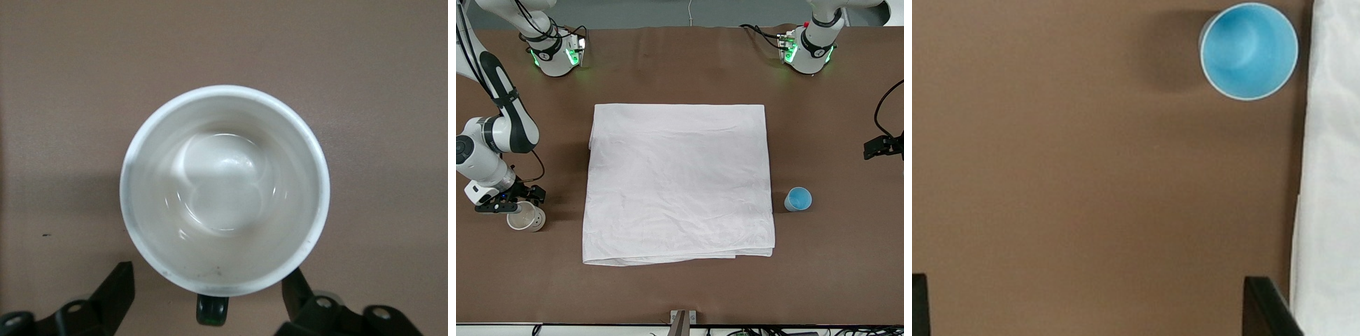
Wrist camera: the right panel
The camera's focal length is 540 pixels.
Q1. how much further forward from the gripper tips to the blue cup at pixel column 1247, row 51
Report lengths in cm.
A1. 34.1 centimetres

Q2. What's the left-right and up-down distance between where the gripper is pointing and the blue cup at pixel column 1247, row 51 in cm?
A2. 12.8 centimetres to the right, 8.5 centimetres up

